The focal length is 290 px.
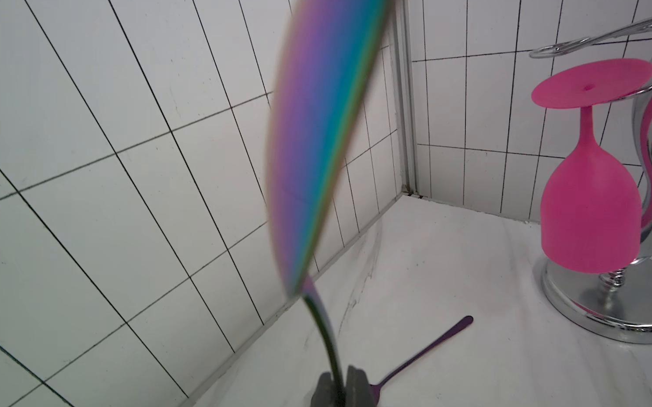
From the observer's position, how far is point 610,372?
0.291 m

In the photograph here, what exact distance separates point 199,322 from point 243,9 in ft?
1.239

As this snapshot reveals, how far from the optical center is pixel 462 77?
20.43 inches

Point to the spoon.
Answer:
(322, 135)

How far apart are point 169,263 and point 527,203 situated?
0.599 m

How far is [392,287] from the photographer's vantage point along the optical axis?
44.9cm

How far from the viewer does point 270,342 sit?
0.419 m

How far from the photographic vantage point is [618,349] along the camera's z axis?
1.008 ft

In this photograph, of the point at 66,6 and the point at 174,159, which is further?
the point at 174,159

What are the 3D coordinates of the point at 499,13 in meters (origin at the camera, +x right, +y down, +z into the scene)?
(0.265, -0.271, 0.449)

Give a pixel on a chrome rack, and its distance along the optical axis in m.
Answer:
(617, 312), 0.319 m

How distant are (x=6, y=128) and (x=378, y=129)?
51.8 cm

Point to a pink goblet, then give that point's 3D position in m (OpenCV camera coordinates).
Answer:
(589, 220), at (0.216, 0.013, 0.232)

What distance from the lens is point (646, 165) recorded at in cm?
26.8

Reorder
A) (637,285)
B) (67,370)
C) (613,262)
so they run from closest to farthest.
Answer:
(613,262) < (67,370) < (637,285)

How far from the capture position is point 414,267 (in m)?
0.473

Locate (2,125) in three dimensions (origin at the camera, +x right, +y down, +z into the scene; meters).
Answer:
(-0.260, -0.058, 0.252)

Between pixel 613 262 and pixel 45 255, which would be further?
pixel 45 255

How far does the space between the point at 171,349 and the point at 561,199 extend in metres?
0.450

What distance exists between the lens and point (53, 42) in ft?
0.873
